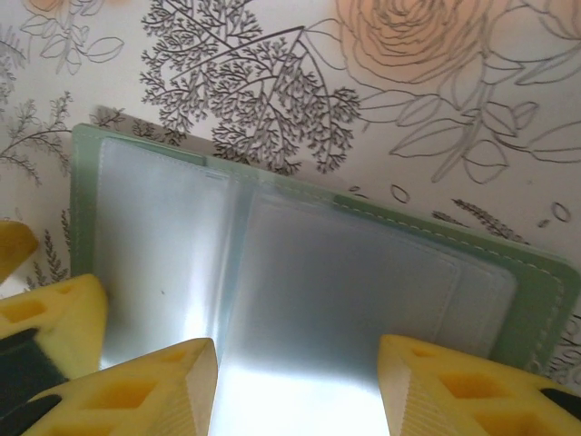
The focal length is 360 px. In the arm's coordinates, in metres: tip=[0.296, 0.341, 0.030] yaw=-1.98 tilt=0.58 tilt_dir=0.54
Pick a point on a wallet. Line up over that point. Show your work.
Wallet: pixel (287, 270)
Going straight down, the gripper lands at: (317, 333)
Offset right in the image ~ -0.008 m
Offset up in the image ~ 0.019 m
Image right, in the arm's axes = (cos(yaw), sin(yaw)) = (cos(-1.98), sin(-1.98)) = (-0.398, -0.917)
Image up, in the arm's axes = (-sin(yaw), cos(yaw)) = (0.917, -0.398)
Move = offset right * image right + offset up * image up = -0.008 * (-0.398, -0.917) + 0.019 * (0.917, -0.398) = (0.021, 0.000) m
New position = tip + move = (0.296, 0.341) + (0.021, 0.000) = (0.317, 0.341) m
Length of the move = sqrt(0.021**2 + 0.000**2) = 0.021 m
Lined up to begin with (within 0.02 m)? 0.021 >= 0.02, so no
